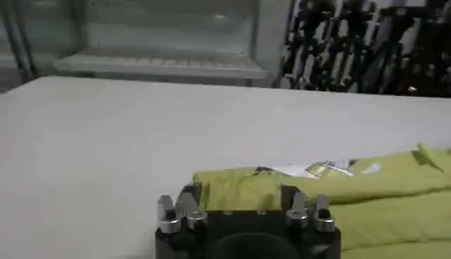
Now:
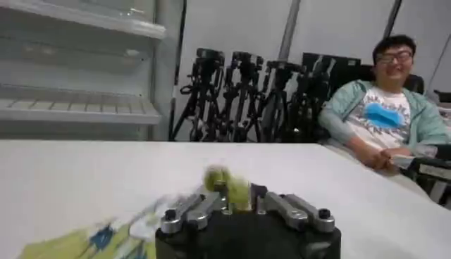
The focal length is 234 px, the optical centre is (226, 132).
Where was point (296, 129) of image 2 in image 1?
[411, 88]
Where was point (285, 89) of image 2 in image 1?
[401, 41]
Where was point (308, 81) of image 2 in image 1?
[436, 29]
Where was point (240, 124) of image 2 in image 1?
[341, 82]
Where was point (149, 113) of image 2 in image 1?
[251, 69]
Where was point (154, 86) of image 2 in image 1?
[254, 44]
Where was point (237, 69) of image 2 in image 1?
[344, 20]
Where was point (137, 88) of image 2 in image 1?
[238, 46]
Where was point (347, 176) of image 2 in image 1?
out of view
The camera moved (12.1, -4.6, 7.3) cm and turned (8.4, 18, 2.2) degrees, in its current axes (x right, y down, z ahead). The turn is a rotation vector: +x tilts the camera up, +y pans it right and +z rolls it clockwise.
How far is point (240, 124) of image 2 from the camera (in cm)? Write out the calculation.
In image 1: (341, 82)
Lens distortion: small
Corrected for the turn = (341, 82) rotated by (-8.4, -18, -2.2) degrees = (257, 118)
Disparity in x = 257 - 240 = 17 px
Pixels from centre = 257 - 226 = 31 px
Depth = (focal length × move right - pixels from centre × move ahead) / disparity = (234 × 12.1 - 31 × 7.3) / 17 = (2831.4 - 226.3) / 17 = 2605.1 / 17 = 153.2 cm
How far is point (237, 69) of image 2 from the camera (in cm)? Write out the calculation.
In image 1: (344, 20)
Lens distortion: small
Corrected for the turn = (344, 20) rotated by (-8.4, -18, -2.2) degrees = (255, 65)
Disparity in x = 255 - 237 = 18 px
Pixels from centre = 255 - 226 = 29 px
Depth = (focal length × move right - pixels from centre × move ahead) / disparity = (234 × 12.1 - 29 × 7.3) / 18 = (2831.4 - 211.7) / 18 = 2619.7 / 18 = 145.5 cm
